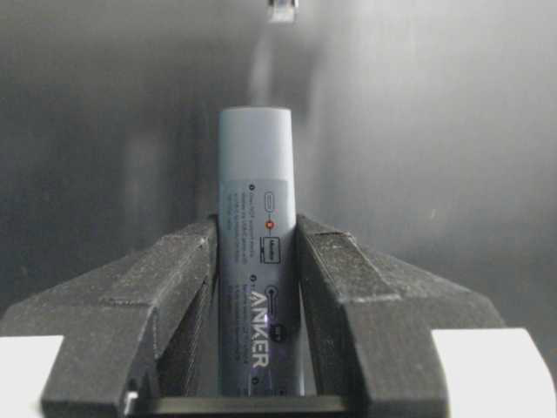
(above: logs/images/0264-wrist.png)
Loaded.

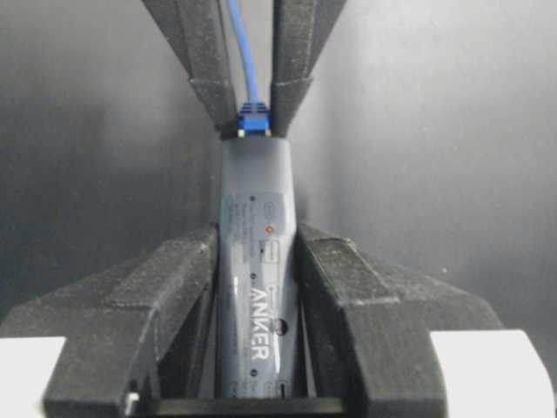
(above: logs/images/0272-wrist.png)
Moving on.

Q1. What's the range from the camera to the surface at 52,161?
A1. Around 17.7 cm.

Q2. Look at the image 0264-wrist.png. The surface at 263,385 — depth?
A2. Around 13.4 cm.

